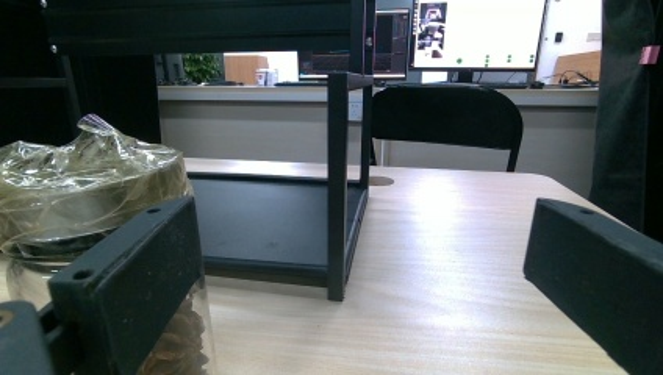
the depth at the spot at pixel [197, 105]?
Approx. 1.91 meters.

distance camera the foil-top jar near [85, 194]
Approx. 0.09 meters.

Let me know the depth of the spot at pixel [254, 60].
Approx. 4.80 meters.

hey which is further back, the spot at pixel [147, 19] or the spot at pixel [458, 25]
The spot at pixel [458, 25].

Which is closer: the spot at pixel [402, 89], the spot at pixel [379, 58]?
The spot at pixel [402, 89].

